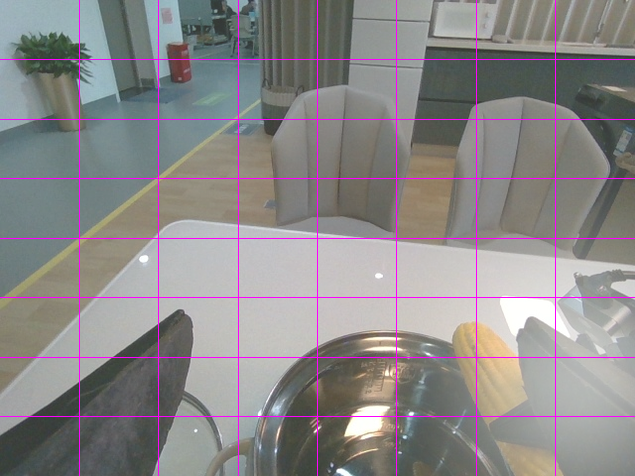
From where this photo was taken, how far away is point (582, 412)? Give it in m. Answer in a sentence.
Seen from the camera, point (582, 412) lies at a depth of 0.078 meters.
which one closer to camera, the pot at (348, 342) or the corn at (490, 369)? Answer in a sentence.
The pot at (348, 342) and the corn at (490, 369) differ in depth, and the closer of them is the corn.
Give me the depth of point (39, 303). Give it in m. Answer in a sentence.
Seen from the camera, point (39, 303) lies at a depth of 1.751 meters.
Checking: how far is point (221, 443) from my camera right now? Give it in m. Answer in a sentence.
Relative to the camera, point (221, 443) sits at a depth of 0.420 meters.
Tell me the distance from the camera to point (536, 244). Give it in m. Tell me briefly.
The distance between the lens and point (536, 244) is 1.374 meters.
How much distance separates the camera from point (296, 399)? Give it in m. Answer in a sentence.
Relative to the camera, point (296, 399) sits at a depth of 0.340 meters.
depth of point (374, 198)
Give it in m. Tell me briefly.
From the lens, point (374, 198) is about 1.434 meters away.
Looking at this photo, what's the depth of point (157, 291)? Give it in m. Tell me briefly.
Point (157, 291) appears at a camera distance of 0.672 meters.
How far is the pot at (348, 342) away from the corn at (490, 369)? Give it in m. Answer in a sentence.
Between the pot at (348, 342) and the corn at (490, 369), the distance is 0.132 meters.
